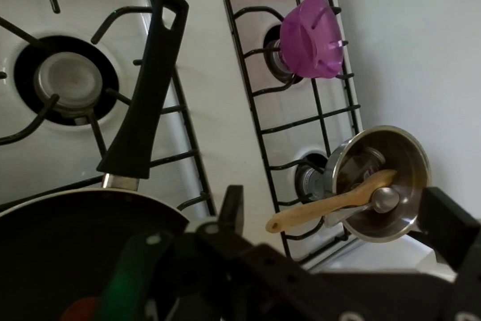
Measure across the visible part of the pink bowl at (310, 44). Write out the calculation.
Physical span ~ 10.0 cm
Edge pixels: (279, 39), (341, 39)
Apparent span = 341 - 279 = 62 px
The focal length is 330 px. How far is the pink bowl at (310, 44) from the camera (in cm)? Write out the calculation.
Distance = focal length * physical span / apparent span = 330 * 10.0 / 62 = 53.2 cm
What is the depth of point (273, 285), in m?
0.082
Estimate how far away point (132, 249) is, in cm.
10.3
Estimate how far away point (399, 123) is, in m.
0.634
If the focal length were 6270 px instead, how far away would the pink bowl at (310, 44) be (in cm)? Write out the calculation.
Distance = focal length * physical span / apparent span = 6270 * 10.0 / 62 = 1011.3 cm
